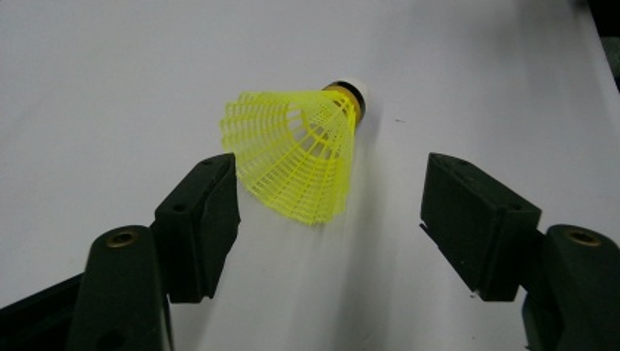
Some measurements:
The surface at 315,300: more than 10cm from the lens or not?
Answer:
Yes
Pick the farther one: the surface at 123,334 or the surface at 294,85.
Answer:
The surface at 294,85 is deeper.
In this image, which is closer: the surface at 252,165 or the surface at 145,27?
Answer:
The nearer one is the surface at 252,165.
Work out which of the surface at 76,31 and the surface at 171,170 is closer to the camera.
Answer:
The nearer one is the surface at 171,170.
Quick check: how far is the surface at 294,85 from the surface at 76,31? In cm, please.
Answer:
Around 20.2cm, point to point.
